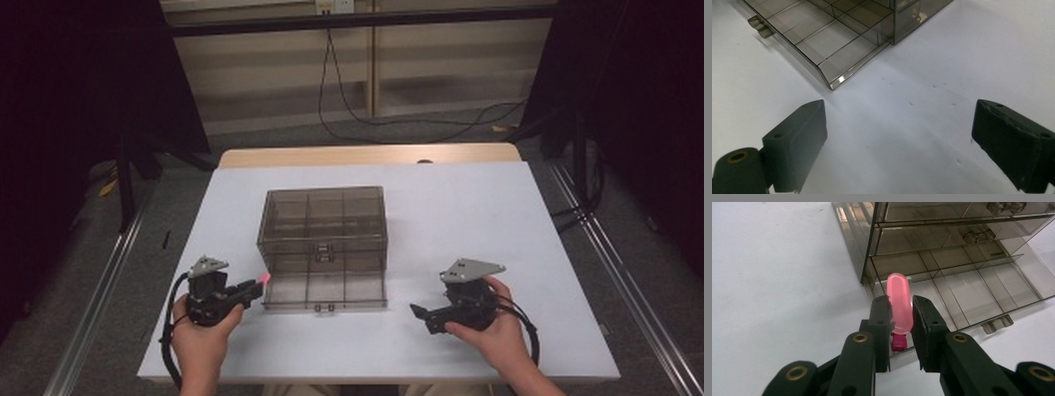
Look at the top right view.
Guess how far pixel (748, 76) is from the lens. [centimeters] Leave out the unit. 17.0
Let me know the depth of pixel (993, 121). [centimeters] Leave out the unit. 7.9
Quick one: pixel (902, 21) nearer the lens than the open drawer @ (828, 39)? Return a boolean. True
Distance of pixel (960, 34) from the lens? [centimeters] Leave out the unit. 19.0
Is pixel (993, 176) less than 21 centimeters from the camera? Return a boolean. True
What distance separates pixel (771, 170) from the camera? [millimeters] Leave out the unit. 62
